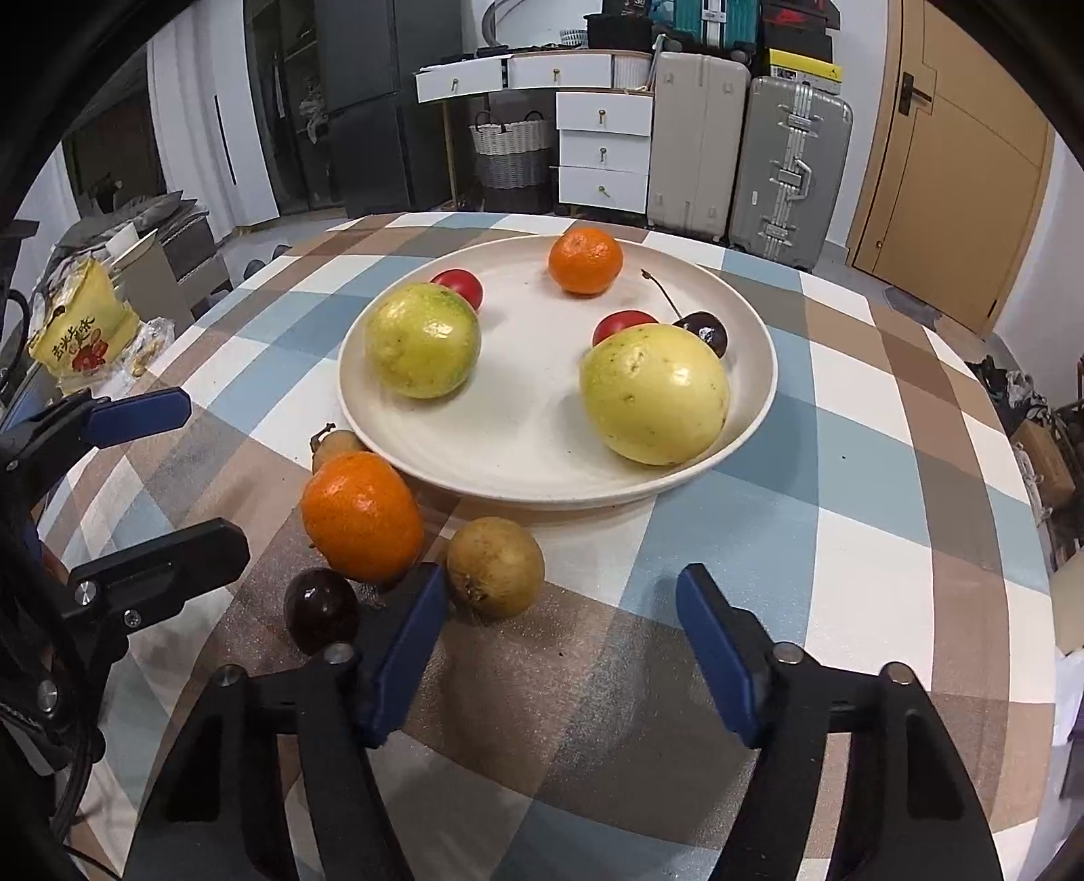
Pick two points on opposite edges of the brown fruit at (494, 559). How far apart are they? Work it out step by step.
Real size ≈ 3.0 cm
Edges: (487, 517), (504, 620)
Size in pixels = √((504 - 487)² + (620 - 517)²) = 104 px
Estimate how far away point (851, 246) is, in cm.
133.6
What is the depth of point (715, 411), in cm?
12.3
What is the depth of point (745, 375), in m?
0.17
